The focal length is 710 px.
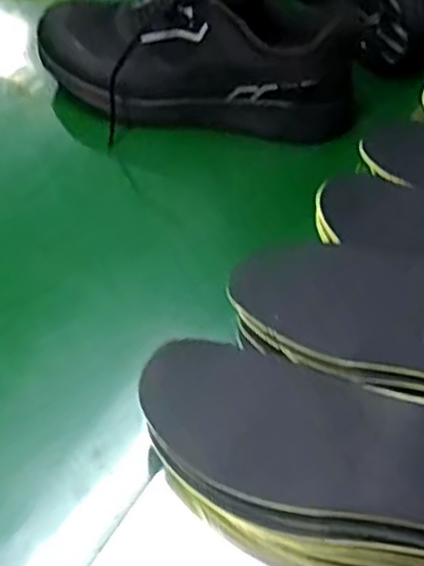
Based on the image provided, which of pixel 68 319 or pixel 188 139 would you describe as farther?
pixel 188 139

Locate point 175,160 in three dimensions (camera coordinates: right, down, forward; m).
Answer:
(-0.037, -0.126, 0.730)

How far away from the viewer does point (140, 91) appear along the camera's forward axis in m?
0.715

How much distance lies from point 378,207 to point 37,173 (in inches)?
13.24

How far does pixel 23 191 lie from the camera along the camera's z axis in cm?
69.9

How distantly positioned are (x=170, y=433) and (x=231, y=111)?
1.213 ft

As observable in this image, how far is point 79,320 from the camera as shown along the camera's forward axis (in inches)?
24.65

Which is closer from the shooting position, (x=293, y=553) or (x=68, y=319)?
(x=293, y=553)

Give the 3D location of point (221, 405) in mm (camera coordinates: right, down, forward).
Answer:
(7, 84, 488)

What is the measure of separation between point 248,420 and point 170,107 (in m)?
0.373

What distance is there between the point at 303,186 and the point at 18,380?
0.318 meters

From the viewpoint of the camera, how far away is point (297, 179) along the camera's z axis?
698 millimetres

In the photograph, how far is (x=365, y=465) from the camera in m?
0.460

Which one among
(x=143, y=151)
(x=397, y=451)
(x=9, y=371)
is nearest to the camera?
(x=397, y=451)

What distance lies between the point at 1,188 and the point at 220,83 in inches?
9.34

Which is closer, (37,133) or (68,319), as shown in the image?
(68,319)

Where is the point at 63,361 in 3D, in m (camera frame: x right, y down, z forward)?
(-0.124, 0.066, 0.603)

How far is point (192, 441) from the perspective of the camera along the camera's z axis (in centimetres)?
48.0

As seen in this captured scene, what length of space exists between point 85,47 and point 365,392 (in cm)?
44.1

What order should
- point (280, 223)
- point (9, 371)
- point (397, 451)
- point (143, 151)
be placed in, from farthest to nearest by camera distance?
point (143, 151) → point (280, 223) → point (9, 371) → point (397, 451)

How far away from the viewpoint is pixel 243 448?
18.66 inches

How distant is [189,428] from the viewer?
484mm

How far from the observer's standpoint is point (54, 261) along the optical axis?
26.04 inches
